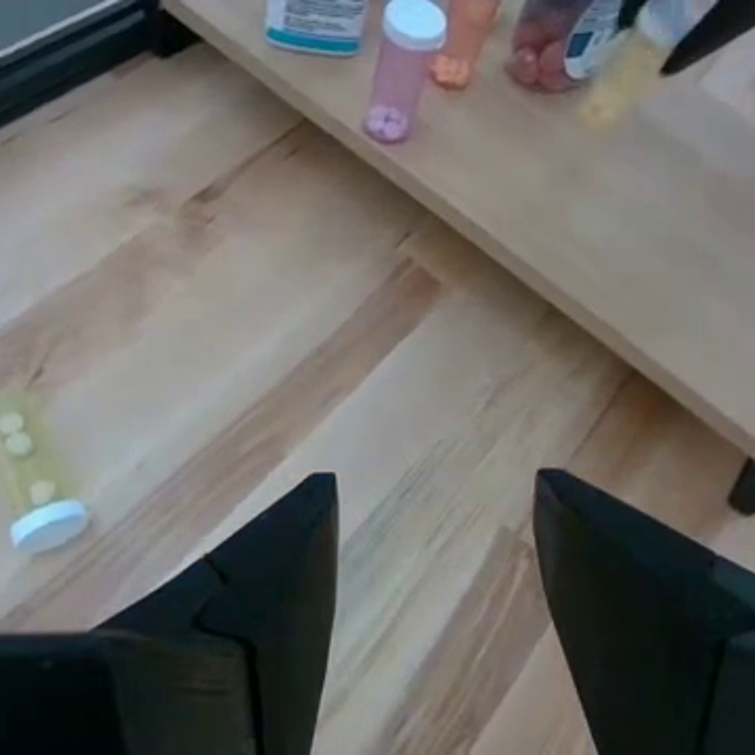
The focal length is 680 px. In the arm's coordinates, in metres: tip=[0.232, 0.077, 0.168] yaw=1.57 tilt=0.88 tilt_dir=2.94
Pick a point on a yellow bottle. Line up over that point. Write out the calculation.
Yellow bottle: pixel (24, 472)
Spot straight below the gripper: (298, 652)
Gap right in the picture ≈ -0.113 m
Gap up in the picture ≈ 0.064 m
Picture right, in the arm's axes = (cos(yaw), sin(yaw)) = (cos(1.57), sin(1.57)) = (0.001, 1.000)
Picture up, in the arm's axes = (-sin(yaw), cos(yaw)) = (-1.000, 0.001)
Move = gap right · picture right + gap up · picture up = -0.113 · (0.001, 1.000) + 0.064 · (-1.000, 0.001) = (-0.064, -0.113) m
New position = tip + move = (0.232, 0.077) + (-0.064, -0.113) = (0.168, -0.036) m
Length of the move = √((-0.064)² + (-0.113)²) = 0.130 m
Lined up before the move (within 0.02 m)? 0.130 ≥ 0.02, so no
